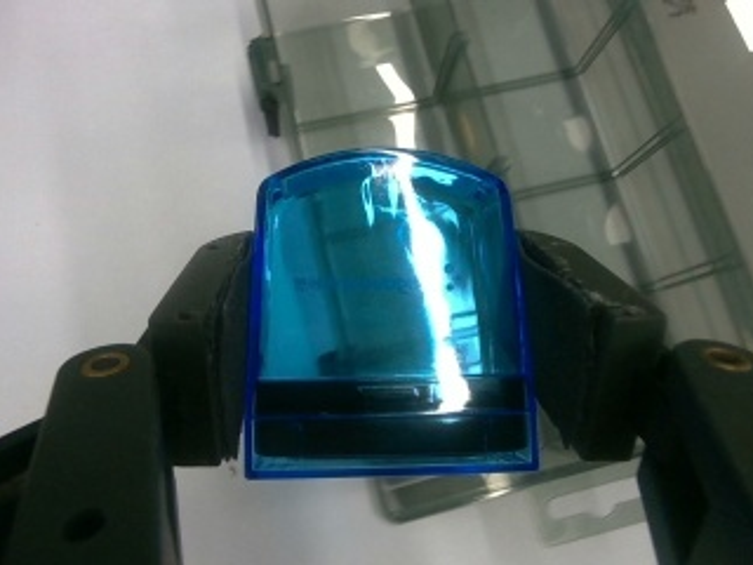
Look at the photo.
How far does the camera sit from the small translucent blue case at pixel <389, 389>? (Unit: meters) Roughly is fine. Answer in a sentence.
The small translucent blue case at pixel <389, 389> lies at roughly 0.08 m from the camera.
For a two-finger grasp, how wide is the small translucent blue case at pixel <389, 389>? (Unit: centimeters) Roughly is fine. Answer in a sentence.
For the small translucent blue case at pixel <389, 389>, the width is 4 cm.
